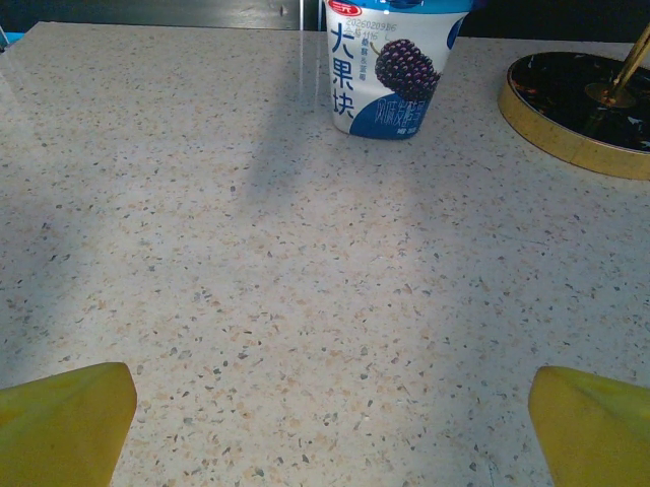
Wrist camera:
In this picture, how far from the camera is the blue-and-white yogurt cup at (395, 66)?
Approx. 0.236 metres.
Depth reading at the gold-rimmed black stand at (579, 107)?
Approx. 0.288 metres.
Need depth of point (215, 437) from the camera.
Approx. 0.151 metres.
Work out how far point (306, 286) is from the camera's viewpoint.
Approx. 0.199 metres.
